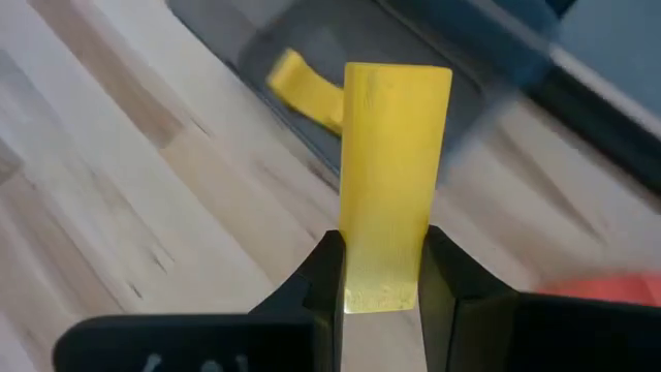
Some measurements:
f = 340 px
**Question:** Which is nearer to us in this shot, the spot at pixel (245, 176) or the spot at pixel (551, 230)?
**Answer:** The spot at pixel (551, 230)

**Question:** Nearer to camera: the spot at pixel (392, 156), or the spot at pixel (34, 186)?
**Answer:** The spot at pixel (392, 156)

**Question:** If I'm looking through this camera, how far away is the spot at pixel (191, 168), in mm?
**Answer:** 264mm

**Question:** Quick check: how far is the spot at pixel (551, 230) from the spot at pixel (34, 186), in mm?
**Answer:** 403mm

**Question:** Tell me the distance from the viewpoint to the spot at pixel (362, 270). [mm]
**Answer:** 96mm

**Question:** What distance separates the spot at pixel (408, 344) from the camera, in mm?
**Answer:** 221mm

